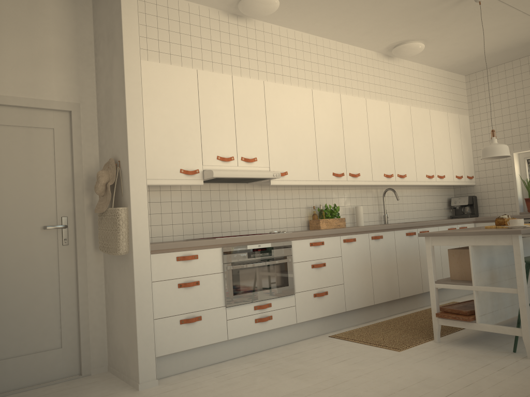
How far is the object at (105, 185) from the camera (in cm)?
325.6
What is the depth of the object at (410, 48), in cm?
512.8
